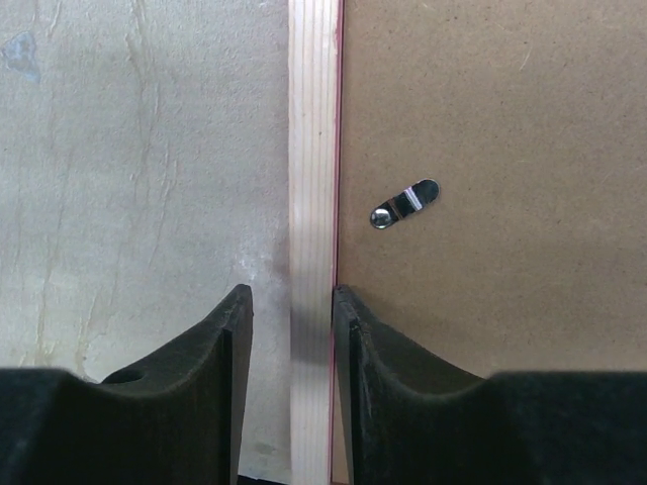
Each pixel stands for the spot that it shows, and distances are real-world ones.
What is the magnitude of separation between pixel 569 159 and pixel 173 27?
0.440 ft

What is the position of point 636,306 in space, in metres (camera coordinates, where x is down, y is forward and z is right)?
(0.020, 0.142, 0.098)

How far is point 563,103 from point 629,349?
8.2cm

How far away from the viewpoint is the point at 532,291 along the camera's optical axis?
5.79 inches

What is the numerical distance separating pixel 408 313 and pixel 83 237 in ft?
0.443

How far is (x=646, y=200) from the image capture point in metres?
0.133

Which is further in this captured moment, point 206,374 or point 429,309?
point 429,309

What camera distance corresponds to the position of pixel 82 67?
0.157 m

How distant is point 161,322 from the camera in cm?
18.3

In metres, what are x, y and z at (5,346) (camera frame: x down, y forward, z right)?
(0.050, 0.202, -0.155)

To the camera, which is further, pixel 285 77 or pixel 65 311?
pixel 65 311

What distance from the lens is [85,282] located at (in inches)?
7.22

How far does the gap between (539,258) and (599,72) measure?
0.056 m

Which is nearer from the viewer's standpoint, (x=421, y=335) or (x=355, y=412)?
(x=355, y=412)

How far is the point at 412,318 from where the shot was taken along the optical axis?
158 mm

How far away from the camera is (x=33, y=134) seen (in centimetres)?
16.8

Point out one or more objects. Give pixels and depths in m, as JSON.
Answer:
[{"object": "backing board", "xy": [548, 152], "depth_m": 0.134}, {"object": "small shiny metal clip", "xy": [402, 202], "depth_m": 0.145}, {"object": "bench", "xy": [63, 182], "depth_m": 0.172}]

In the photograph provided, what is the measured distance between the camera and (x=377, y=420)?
0.213 ft
